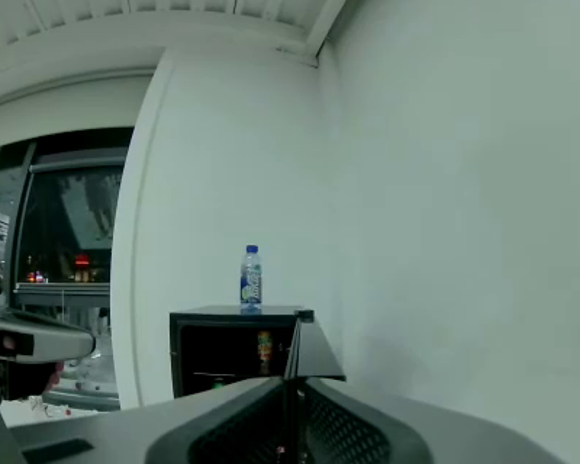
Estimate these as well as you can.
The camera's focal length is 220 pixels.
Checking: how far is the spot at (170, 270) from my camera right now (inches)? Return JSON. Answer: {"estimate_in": 33.8}
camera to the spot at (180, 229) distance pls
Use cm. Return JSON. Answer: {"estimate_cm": 91.4}
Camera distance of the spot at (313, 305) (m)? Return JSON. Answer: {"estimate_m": 0.977}
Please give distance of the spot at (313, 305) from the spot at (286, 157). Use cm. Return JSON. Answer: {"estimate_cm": 76.2}
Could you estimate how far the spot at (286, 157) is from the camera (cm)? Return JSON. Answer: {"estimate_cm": 114.9}
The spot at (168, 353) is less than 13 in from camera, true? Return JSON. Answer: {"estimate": false}
